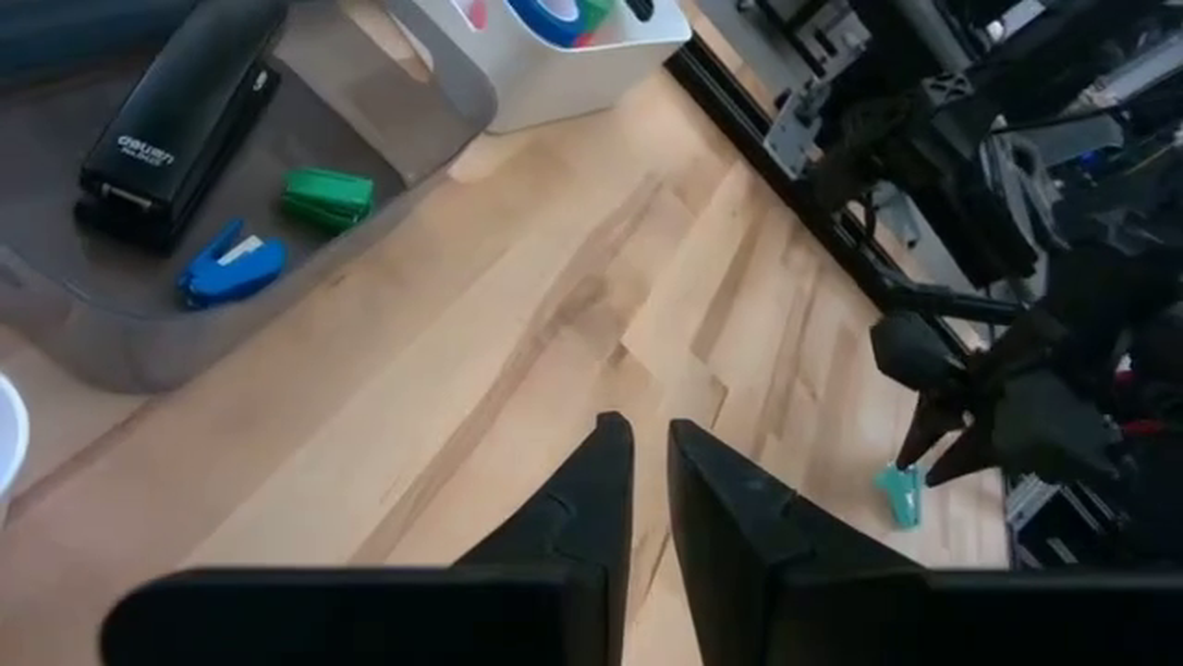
- Along the camera axes (x right, y up, z forward), how far is the black stapler from the camera in each direction? Give signed values in inches.
= (-6.6, 3.3, 9.4)
